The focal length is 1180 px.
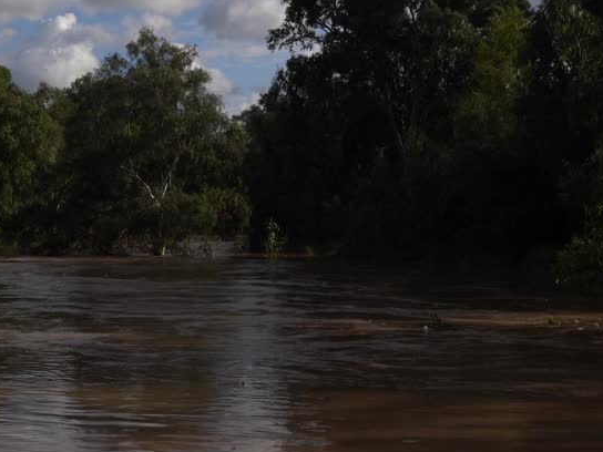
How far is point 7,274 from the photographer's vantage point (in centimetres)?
4048

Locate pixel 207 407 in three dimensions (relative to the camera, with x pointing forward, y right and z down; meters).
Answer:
(12.81, -1.02, 1.97)

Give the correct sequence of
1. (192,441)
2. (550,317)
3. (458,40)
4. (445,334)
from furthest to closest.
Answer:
(458,40) → (550,317) → (445,334) → (192,441)

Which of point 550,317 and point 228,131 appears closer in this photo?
point 550,317

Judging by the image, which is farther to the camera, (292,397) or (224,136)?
(224,136)

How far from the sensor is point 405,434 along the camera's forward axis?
11.4 metres

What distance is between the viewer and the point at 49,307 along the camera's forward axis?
26.5m

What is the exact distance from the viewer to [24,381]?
14.4 meters

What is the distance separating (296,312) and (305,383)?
36.7 ft

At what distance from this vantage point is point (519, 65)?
4133cm

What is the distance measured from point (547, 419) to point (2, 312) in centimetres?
1500

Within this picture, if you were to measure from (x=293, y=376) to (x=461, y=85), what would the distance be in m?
40.8

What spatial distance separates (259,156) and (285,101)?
11.6 feet

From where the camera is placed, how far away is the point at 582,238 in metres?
27.1

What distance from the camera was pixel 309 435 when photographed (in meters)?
11.3

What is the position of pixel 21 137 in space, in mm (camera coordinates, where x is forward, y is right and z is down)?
(77290, -18704, -5898)

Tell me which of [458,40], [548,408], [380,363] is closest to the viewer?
[548,408]

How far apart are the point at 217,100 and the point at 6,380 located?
4383 centimetres

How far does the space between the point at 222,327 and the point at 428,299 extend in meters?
9.88

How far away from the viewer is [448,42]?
52.9 m

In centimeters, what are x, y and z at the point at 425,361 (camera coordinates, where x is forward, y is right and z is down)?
(1730, 175, 195)

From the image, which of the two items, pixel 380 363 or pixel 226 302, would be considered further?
pixel 226 302

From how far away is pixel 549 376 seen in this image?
631 inches
